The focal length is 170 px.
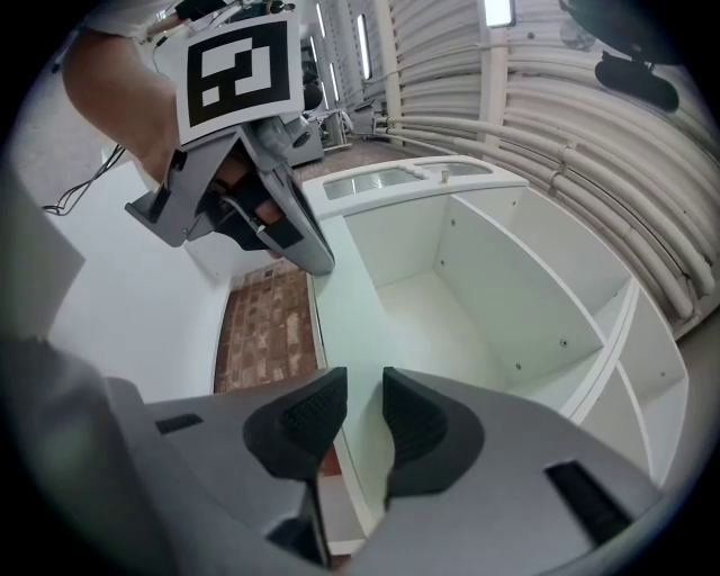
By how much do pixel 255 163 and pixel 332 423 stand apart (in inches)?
6.16

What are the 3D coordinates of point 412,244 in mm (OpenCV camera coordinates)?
(123, -107, 413)

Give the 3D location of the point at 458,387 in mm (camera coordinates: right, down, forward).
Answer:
(45, 48, 68)

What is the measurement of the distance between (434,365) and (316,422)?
345mm

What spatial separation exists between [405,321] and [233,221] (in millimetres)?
403

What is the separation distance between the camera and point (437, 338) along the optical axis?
1.259 ft

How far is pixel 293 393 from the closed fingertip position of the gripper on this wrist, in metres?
0.05

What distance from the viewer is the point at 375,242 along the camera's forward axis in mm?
374

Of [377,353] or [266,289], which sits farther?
[266,289]

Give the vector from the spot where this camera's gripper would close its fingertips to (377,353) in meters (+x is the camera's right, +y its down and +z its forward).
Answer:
(0.017, -0.003, 0.016)

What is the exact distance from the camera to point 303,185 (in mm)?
461

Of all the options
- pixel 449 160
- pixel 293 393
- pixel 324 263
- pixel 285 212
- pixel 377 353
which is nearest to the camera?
pixel 293 393

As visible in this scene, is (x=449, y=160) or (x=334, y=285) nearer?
(x=334, y=285)

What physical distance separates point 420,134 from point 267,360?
7.740 ft

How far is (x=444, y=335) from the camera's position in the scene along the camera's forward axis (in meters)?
0.38

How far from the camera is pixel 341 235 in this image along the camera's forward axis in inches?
8.62

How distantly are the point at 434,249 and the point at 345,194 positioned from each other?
27.7 cm

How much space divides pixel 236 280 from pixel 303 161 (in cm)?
210.8

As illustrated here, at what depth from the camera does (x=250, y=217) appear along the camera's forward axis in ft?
0.31

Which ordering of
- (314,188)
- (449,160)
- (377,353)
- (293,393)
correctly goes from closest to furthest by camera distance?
(293,393) < (377,353) < (314,188) < (449,160)

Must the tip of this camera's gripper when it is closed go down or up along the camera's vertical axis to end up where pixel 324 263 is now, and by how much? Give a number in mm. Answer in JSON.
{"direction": "up", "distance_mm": 74}

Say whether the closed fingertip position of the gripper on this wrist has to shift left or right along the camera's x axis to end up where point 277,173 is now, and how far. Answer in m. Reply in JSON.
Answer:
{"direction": "left", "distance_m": 0.049}

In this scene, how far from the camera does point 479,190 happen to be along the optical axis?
13.28 inches

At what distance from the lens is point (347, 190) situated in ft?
1.23

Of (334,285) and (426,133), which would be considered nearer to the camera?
(334,285)

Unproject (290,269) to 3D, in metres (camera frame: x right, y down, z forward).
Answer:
(-0.321, -0.077, 0.716)

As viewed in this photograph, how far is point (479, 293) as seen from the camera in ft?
1.10
